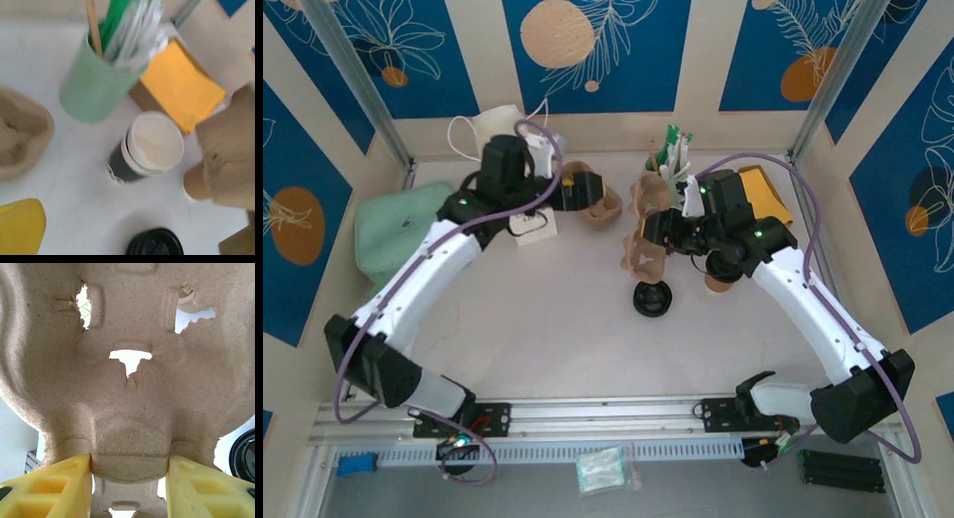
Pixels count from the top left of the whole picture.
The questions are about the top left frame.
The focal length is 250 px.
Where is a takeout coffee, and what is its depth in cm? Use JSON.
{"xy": [150, 148], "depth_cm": 34.5}
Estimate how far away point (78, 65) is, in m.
0.368
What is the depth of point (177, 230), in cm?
45.7
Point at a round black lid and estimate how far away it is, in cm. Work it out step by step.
Position in the image: (155, 252)
Edges: (127, 248), (182, 248)
Size in pixels = 182 - 127 = 55 px
Real size ≈ 8.7 cm
Distance from the camera = focal length · real size / size in pixels = 250 · 8.7 / 55 = 39.5 cm
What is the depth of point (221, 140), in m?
0.175
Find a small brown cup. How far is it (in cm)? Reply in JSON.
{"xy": [195, 183], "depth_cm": 46.3}
